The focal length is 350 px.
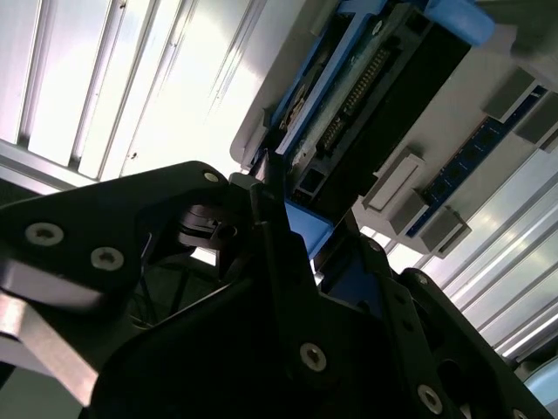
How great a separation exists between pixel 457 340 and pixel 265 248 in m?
0.07

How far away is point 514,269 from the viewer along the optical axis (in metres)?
0.34

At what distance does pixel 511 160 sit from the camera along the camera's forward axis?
0.902 ft

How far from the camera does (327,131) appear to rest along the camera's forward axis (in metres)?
0.12

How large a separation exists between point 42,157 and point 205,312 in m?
0.28

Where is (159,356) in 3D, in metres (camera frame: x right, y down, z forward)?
(-0.021, 0.027, 0.062)

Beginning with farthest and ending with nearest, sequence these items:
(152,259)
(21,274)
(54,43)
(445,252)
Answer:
(445,252)
(54,43)
(152,259)
(21,274)

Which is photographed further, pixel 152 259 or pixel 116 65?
pixel 116 65

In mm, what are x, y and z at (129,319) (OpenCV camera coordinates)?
(-31, 23, 71)

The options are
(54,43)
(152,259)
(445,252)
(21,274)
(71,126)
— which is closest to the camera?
(21,274)

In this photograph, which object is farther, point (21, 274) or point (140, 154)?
point (140, 154)

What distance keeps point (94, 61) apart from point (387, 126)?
0.725ft

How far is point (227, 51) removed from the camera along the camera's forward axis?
238mm

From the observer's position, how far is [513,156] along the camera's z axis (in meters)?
0.27

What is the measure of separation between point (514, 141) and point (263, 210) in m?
0.25

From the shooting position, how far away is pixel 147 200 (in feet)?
0.29

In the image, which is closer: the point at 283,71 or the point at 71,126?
the point at 283,71

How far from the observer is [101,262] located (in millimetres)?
68

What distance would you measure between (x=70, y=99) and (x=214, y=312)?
0.25 metres

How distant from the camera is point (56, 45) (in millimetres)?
236

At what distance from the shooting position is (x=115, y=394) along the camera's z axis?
0.177 ft

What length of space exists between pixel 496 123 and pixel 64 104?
1.037 feet

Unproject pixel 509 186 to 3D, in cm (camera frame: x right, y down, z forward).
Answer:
(19.8, -1.8, 29.2)
